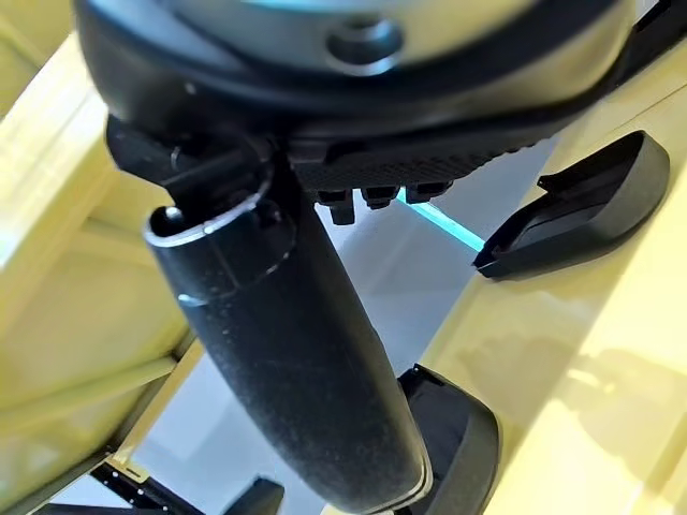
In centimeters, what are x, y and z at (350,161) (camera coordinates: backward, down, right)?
(-5.9, -1.9, 0.1)

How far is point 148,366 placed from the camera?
36.5 centimetres

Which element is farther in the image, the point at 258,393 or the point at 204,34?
the point at 258,393

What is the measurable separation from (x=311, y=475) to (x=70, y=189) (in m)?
0.172

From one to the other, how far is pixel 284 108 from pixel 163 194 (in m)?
0.193

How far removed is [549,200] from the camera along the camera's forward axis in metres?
0.437

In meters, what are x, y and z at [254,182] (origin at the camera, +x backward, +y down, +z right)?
(-0.055, -0.015, -0.015)

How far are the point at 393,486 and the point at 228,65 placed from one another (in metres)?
0.091

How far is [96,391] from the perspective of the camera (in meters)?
0.282

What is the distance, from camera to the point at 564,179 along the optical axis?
0.403m

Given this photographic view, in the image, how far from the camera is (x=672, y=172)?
282 millimetres

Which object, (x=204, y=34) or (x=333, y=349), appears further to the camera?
(x=333, y=349)

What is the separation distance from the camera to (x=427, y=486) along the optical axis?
3.60 inches

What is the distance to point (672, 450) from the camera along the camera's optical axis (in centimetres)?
15.1

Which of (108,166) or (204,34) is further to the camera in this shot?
(108,166)

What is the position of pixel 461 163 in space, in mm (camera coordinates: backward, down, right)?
(-62, -20, 23)

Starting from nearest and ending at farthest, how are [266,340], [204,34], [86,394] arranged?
[204,34], [266,340], [86,394]

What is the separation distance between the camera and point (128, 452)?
429mm

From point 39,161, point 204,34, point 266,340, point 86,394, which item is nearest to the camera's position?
point 204,34

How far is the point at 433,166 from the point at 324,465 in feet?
0.222

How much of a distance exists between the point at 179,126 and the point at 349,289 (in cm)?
4.2

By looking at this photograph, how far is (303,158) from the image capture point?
0.188 ft
